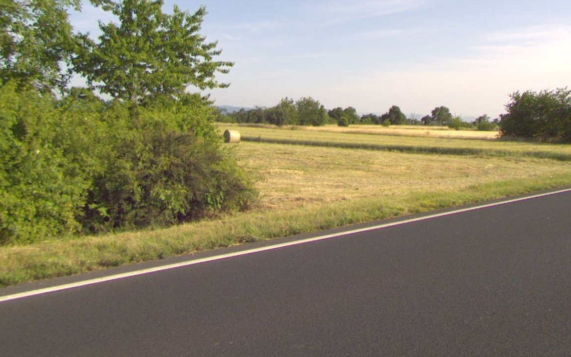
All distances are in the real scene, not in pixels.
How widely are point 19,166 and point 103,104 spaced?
7889 mm

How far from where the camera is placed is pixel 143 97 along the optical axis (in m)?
15.7

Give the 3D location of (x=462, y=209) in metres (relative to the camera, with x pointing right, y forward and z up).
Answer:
(3.49, 9.97, -0.57)

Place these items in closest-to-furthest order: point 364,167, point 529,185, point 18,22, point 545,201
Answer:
point 545,201 < point 529,185 < point 18,22 < point 364,167

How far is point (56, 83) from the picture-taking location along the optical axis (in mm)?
17794

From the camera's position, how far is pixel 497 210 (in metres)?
9.92

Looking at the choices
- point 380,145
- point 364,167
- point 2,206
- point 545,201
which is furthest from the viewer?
point 380,145

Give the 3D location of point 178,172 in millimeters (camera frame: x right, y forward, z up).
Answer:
(-2001, 9068, 118)

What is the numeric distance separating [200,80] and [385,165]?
1526 centimetres

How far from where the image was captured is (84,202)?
8406mm

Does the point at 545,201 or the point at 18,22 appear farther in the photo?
the point at 18,22

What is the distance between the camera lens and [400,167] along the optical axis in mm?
28268

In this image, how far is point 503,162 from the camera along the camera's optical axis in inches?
1259

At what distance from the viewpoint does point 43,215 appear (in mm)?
7349

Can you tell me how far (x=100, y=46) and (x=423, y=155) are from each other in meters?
27.0

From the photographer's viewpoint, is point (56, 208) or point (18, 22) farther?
point (18, 22)

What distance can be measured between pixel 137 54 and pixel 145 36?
184 cm

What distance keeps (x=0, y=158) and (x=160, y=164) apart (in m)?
2.61

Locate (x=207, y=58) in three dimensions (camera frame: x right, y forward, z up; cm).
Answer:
(-285, 1749, 420)

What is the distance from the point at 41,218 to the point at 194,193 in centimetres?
266

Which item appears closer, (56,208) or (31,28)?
(56,208)

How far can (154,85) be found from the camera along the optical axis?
1678 centimetres

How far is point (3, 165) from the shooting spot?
7.28 metres
